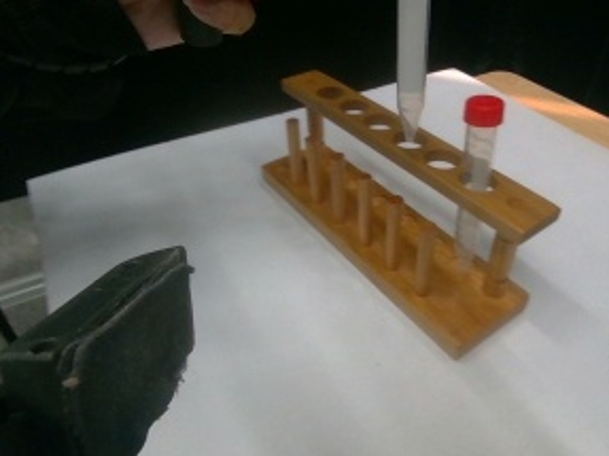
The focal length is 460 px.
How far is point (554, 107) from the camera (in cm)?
57.1
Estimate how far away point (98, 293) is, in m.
0.07
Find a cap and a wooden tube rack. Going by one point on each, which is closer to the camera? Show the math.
Cap: at (484, 107), depth ≈ 24.2 cm
Wooden tube rack: at (459, 300), depth ≈ 29.5 cm
Compare the depths: 24.2 < 29.5
Answer: cap
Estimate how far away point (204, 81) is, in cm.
119.3
